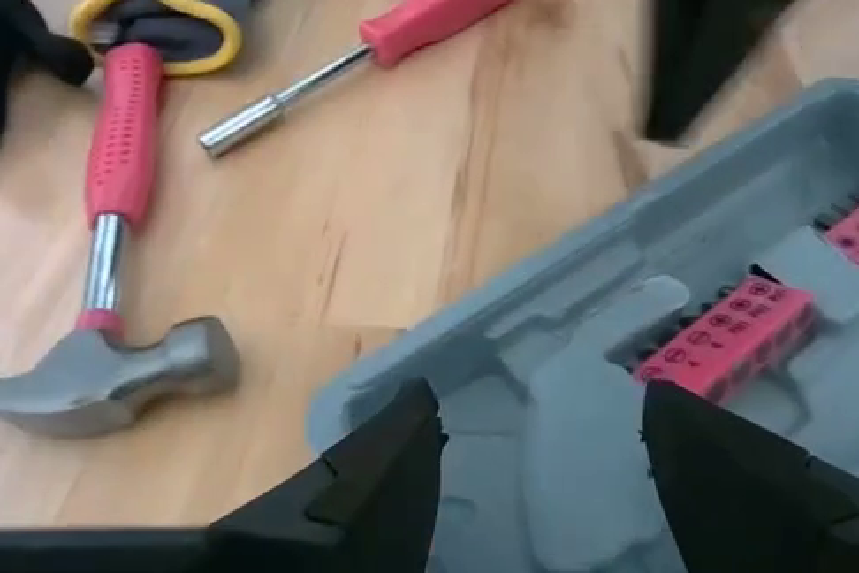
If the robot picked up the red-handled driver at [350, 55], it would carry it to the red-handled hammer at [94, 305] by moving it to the left in the frame.
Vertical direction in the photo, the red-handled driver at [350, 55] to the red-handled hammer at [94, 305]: down.
